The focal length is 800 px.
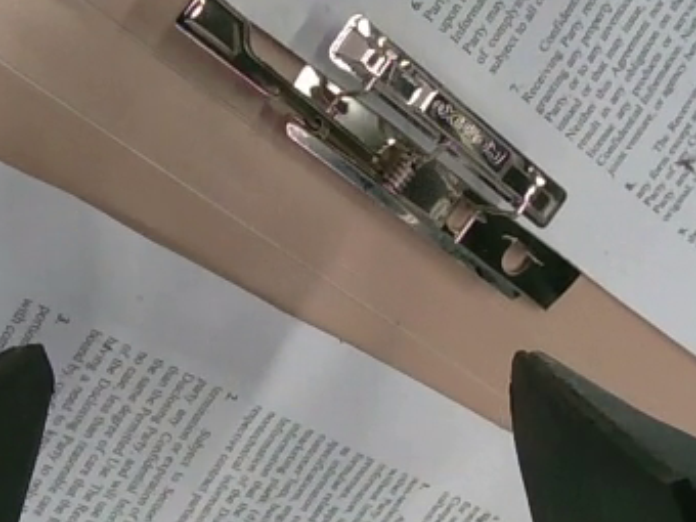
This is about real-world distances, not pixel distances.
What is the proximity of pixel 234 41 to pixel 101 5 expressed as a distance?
2.9cm

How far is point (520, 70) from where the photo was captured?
0.20m

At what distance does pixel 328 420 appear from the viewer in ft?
0.71

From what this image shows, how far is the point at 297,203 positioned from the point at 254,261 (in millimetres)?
17

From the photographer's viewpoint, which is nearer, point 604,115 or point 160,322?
point 160,322

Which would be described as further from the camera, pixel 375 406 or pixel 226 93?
pixel 375 406

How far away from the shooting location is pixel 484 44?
0.19 meters

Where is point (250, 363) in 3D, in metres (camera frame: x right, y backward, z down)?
(-0.025, -0.203, 0.026)

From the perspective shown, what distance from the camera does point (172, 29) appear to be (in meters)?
0.17

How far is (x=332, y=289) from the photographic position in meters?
0.20

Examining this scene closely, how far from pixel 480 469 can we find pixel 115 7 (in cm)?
16.3

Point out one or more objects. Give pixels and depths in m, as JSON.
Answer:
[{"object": "metal clip", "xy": [379, 136], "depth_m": 0.191}, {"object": "open pink folder", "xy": [64, 84], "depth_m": 0.167}]

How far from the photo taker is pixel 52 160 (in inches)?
6.73

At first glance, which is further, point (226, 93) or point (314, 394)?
point (314, 394)

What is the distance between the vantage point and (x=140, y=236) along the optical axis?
183mm

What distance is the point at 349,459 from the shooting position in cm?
22.2

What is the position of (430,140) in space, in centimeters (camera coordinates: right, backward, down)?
(2.0, -19.4, -2.9)

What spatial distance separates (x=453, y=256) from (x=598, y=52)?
6.5cm
